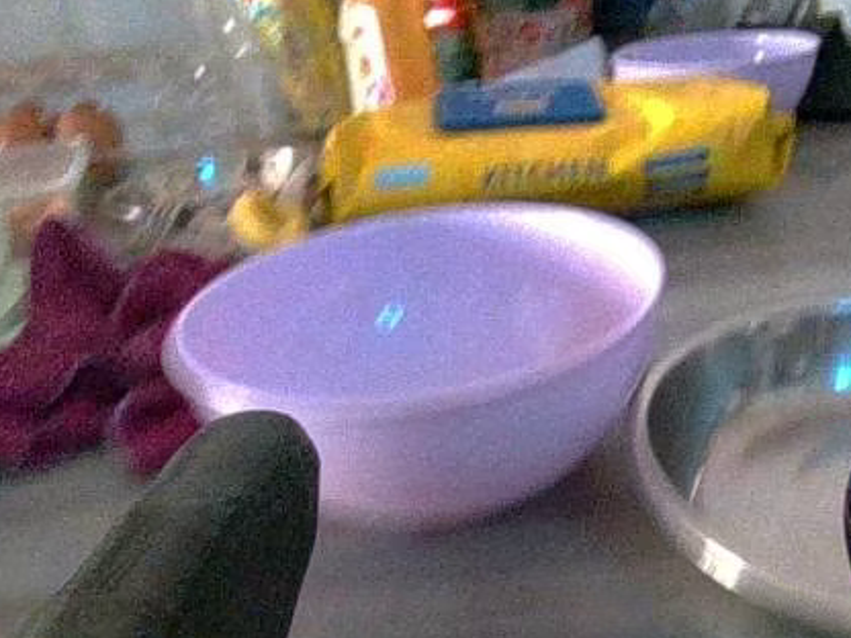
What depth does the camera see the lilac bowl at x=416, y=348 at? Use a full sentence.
The camera sees the lilac bowl at x=416, y=348 at a depth of 28.4 cm.
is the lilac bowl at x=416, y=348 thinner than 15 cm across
yep
